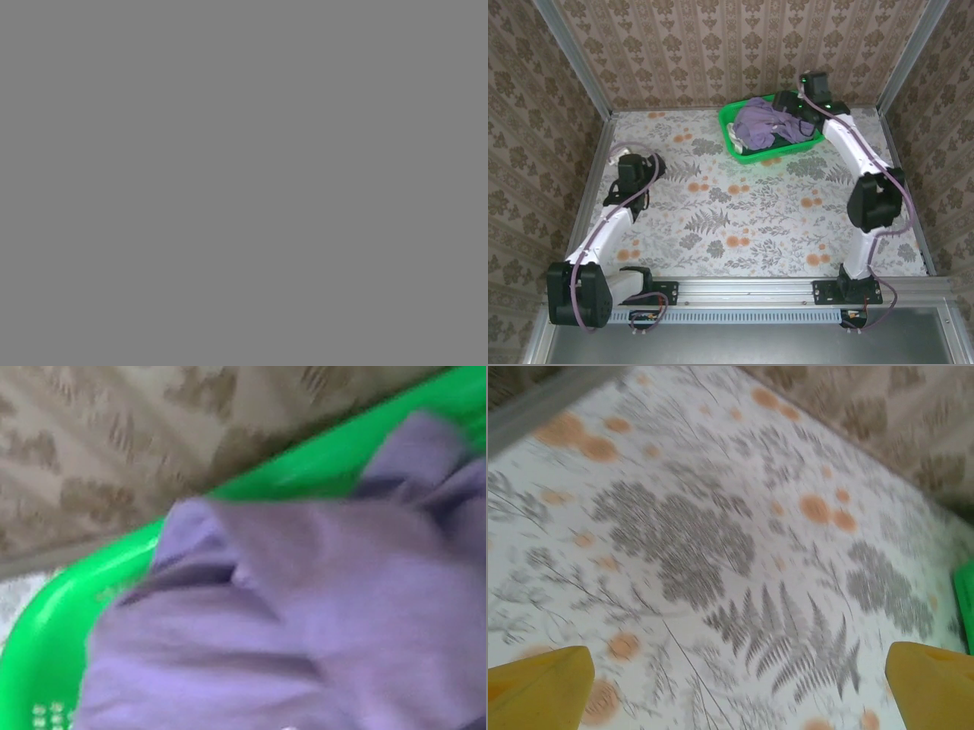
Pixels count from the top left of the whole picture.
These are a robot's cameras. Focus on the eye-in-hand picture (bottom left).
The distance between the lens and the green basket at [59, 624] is 0.349 meters.
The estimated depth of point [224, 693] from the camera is 0.219 meters.
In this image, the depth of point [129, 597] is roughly 0.277 meters.
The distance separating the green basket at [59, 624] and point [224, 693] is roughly 0.167 meters.
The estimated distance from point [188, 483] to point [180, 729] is 0.258 meters.
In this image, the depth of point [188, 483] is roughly 0.447 meters.
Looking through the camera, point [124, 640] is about 0.254 meters away.
